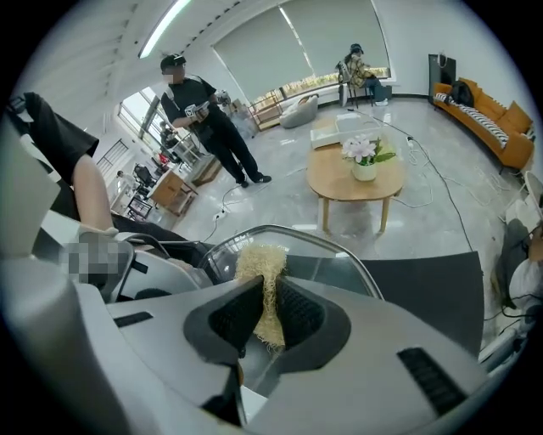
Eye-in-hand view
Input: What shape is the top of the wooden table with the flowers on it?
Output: The tabletop is a rectangle with rounded corners.
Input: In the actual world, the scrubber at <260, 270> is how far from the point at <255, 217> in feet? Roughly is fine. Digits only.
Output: 4
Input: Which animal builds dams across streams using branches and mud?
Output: Beavers build dams across streams using branches and mud.
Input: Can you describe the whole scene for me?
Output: A gripper is holding a tan, rough-looking pad over a clear container in a bright room with a shiny floor. Beyond it are a low wooden table with flowers and a sofa against the wall. A person in dark clothes stands on the left, and another person sits near the windows at the back.
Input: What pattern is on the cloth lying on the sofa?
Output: Black and white stripes
